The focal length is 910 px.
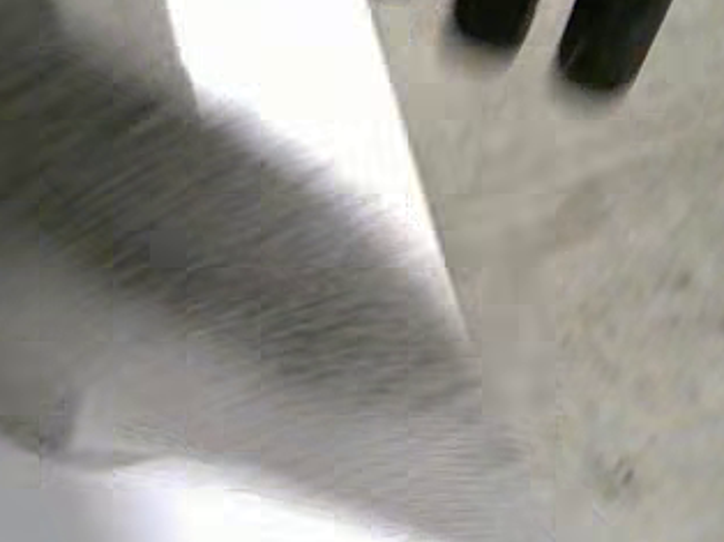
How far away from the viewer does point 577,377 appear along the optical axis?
64.4 cm

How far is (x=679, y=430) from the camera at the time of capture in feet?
2.021

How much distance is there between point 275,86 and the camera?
453 millimetres

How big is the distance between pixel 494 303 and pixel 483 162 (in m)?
0.107

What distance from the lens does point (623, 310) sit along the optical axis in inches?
25.26

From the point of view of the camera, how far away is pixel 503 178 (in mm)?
689

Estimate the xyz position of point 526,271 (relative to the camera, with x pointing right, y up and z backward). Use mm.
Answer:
(116, 1, -671)

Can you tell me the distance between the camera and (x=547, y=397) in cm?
65.0

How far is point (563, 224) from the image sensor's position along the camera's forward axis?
0.668 meters

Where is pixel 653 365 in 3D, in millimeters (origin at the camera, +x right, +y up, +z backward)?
(190, -61, -629)

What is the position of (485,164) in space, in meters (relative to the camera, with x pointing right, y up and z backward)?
(0.091, 0.080, -0.697)

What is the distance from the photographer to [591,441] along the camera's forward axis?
63.4cm

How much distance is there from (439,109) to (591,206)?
14.1 cm

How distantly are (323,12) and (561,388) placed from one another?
11.91 inches

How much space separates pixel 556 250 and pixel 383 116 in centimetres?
15.6

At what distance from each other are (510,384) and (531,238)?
10.5cm

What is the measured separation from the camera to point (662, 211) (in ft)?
2.112
